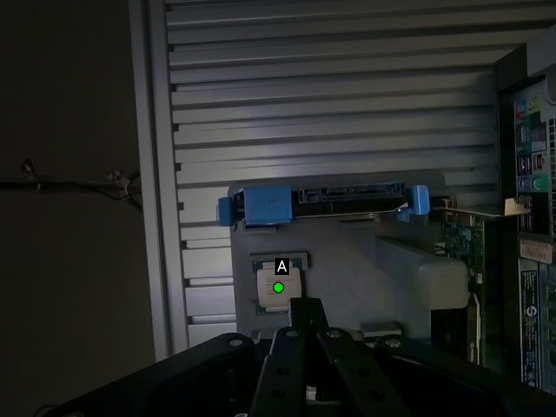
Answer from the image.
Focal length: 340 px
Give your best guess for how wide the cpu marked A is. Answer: Approximately 4.1cm
